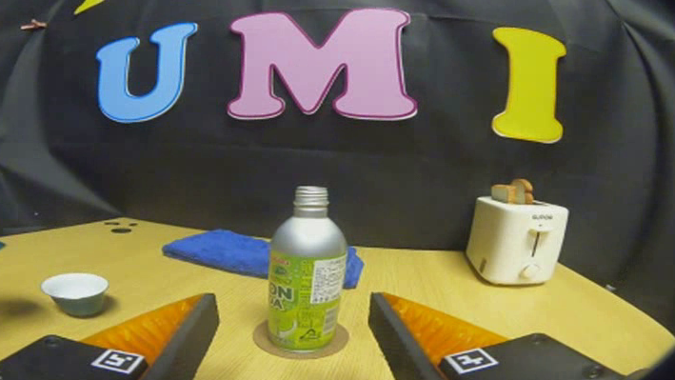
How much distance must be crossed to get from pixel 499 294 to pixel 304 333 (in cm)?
32.5

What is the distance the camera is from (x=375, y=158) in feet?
1.92

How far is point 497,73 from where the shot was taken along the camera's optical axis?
48.8 cm

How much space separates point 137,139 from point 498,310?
32.84 inches

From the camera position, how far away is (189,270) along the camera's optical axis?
17.00 inches

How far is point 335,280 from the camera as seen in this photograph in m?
0.24

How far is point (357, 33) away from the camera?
51.7 centimetres

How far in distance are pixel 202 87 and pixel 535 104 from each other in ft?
2.27

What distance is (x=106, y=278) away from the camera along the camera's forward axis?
33.5 cm

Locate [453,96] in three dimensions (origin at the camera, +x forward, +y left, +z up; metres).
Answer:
(0.521, -0.225, 0.197)

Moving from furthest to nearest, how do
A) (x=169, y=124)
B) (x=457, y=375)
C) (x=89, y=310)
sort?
(x=169, y=124) → (x=89, y=310) → (x=457, y=375)

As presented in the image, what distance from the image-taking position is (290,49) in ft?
1.76

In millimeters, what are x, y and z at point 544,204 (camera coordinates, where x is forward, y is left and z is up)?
(473, -391, -30)

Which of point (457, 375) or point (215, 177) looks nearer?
point (457, 375)

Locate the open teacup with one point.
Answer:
[75,293]

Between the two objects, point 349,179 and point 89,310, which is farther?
point 349,179

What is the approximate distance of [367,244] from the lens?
2.122 feet

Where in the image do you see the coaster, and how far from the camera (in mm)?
[300,354], 250 mm

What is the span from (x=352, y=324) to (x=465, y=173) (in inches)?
15.61
